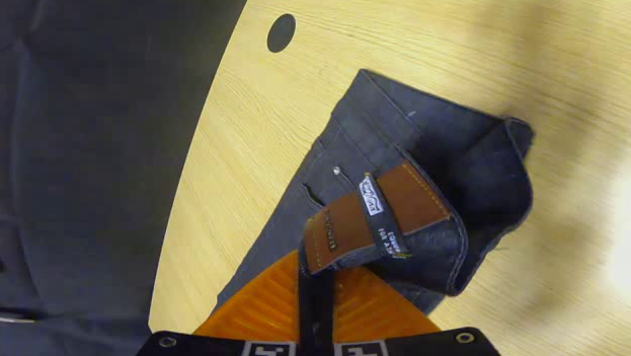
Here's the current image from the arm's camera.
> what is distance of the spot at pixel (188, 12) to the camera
369 millimetres
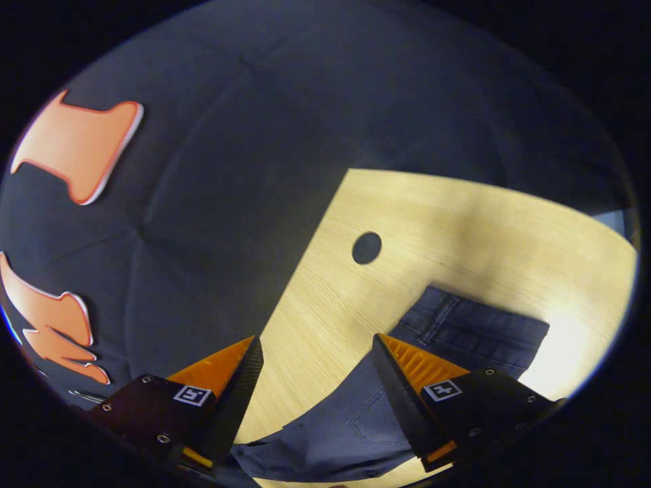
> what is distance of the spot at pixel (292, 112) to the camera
276 millimetres
